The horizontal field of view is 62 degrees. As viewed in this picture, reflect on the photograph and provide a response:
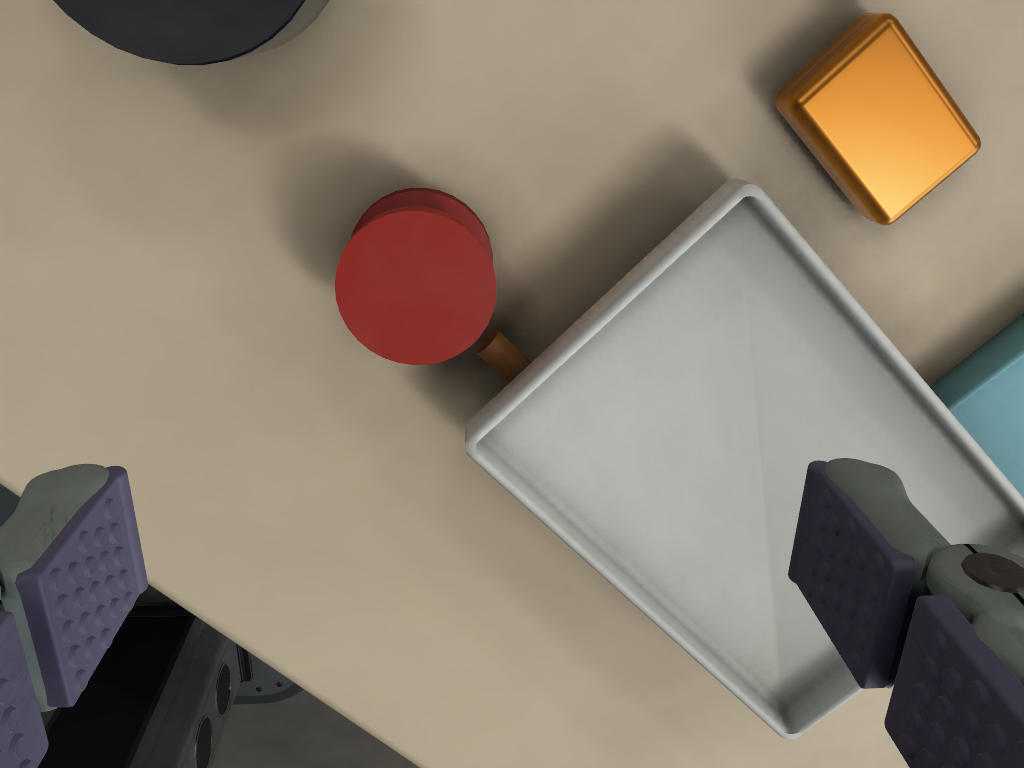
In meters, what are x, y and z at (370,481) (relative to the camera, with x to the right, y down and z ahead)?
(-0.077, 0.053, 0.463)

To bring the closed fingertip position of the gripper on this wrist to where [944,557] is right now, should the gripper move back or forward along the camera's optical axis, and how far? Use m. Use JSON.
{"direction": "back", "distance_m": 0.028}

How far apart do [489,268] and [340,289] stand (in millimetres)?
65

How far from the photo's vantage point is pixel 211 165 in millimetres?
391

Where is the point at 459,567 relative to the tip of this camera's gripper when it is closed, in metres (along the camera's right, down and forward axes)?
(-0.024, 0.084, 0.351)

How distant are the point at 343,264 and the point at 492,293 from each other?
6.5cm

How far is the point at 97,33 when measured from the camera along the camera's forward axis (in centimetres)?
30.4

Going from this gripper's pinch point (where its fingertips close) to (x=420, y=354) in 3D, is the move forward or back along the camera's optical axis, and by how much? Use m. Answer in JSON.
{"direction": "forward", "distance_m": 0.242}

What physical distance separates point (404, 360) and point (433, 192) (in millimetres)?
80

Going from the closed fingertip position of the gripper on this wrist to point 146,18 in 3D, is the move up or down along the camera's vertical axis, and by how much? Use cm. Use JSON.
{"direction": "up", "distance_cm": 15.3}

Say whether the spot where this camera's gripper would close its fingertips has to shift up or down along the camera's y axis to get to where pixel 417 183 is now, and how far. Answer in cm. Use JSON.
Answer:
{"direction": "up", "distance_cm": 11.6}

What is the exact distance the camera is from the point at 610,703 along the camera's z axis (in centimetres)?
53.8

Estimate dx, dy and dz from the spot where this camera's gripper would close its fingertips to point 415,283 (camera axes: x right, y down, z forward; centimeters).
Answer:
(-3.6, -6.6, 22.9)

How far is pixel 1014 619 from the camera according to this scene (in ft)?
0.332

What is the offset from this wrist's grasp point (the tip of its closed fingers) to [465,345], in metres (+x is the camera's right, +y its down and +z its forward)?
(-0.015, -0.039, 0.242)

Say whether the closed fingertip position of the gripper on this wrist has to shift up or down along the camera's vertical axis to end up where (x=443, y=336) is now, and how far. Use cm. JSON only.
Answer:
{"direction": "up", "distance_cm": 4.3}

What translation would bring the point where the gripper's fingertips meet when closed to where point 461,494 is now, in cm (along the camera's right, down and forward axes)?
(-2.2, 3.9, 33.1)

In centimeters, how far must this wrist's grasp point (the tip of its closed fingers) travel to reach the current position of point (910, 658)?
6.6

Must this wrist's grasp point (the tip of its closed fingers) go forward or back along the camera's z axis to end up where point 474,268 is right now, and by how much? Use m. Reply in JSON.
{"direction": "forward", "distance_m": 0.228}

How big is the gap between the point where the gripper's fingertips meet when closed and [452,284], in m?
0.240
